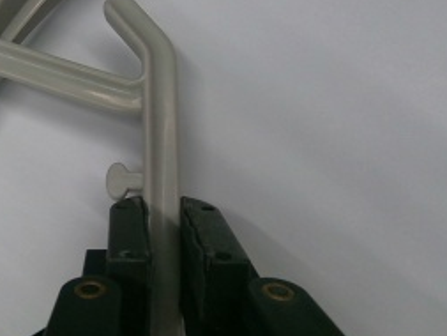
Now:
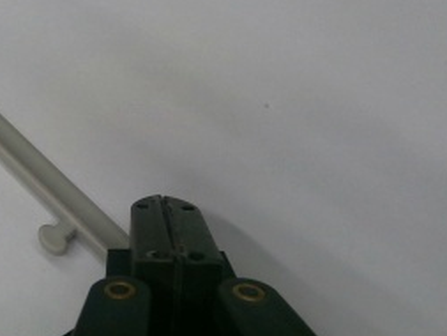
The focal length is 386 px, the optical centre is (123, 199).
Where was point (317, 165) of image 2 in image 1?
out of view
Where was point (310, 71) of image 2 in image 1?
out of view
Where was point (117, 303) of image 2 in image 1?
on the gripper
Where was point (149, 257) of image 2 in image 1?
on the gripper
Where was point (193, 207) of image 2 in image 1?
on the gripper
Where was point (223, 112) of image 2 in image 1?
out of view
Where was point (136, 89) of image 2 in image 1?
out of view
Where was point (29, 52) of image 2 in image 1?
out of view
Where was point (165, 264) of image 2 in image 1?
on the gripper
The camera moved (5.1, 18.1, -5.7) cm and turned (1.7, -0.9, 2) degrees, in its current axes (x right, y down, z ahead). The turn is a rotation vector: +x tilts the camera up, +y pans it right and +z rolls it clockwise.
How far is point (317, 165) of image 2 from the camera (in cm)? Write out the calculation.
Same point in image 1: out of view, so can't triangulate
Depth by eye ≈ 12.2 cm
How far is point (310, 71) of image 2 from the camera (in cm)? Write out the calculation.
Same point in image 1: out of view, so can't triangulate
Depth by eye ≈ 13.2 cm
